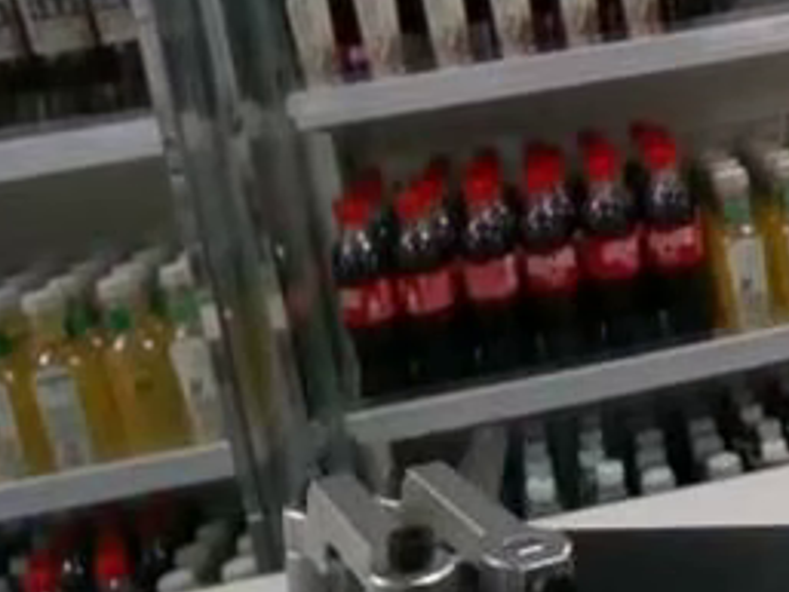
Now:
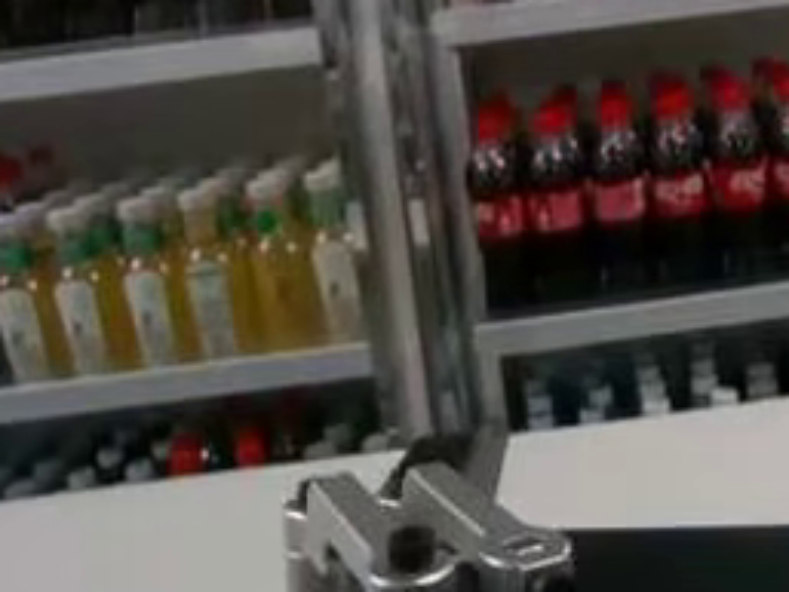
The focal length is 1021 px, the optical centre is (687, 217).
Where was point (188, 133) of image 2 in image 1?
[42, 225]
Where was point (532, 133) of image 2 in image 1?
[398, 213]
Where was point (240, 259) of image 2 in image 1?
[94, 360]
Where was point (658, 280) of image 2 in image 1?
[537, 356]
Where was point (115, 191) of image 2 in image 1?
out of view
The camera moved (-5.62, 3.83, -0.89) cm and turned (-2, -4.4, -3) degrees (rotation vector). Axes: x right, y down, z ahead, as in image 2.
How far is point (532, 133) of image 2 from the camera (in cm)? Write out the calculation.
In image 1: (398, 213)
Lens distortion: small
Corrected for the turn = (398, 213) rotated by (2, 4.4, 3) degrees = (482, 165)
Parallax in x = 482 - 532 = -50 px
Pixels from centre = 482 - 687 = -205 px
Depth = (focal length · move right - pixels from centre · move ahead) / parallax = (1021 · (-5.62) - (-205) · (-0.89)) / (-50) = (-5738.02 - 182.45) / (-50) = -5920.47 / (-50) = 118.4 cm
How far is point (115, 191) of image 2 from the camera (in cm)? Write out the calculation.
In image 1: out of view, so can't triangulate
Depth ≈ 122.7 cm
